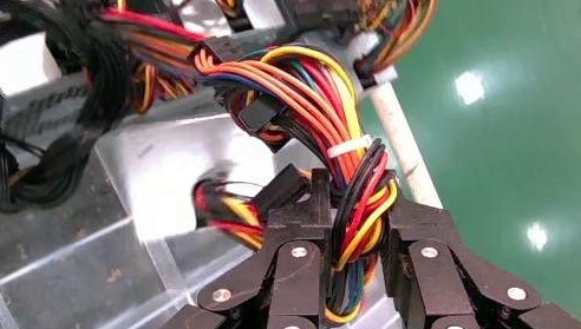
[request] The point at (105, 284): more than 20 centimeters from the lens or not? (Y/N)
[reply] Y
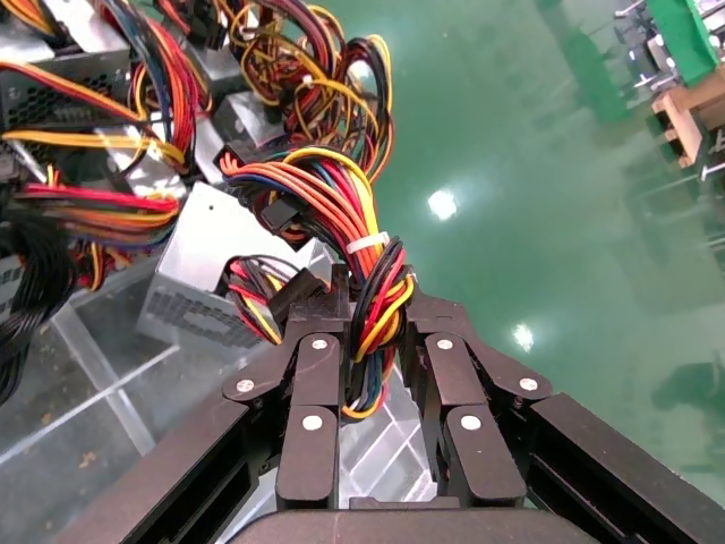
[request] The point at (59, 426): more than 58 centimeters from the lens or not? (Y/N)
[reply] N
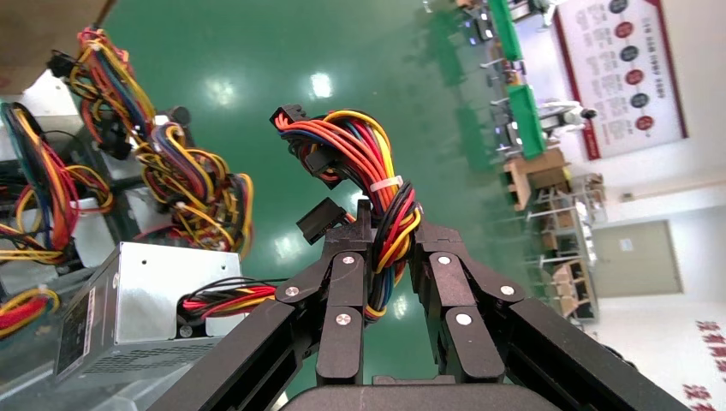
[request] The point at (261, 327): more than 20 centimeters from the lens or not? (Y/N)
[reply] N
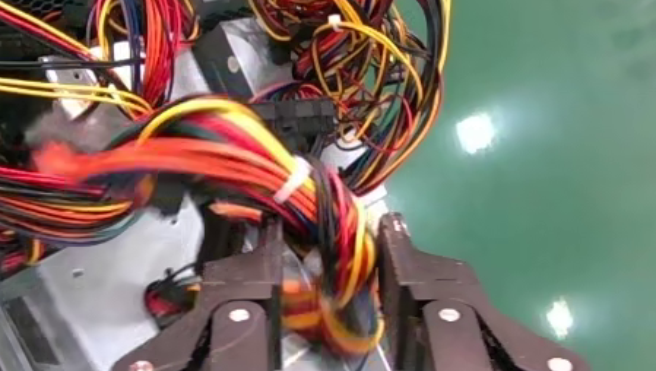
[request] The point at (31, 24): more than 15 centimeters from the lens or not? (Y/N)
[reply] Y
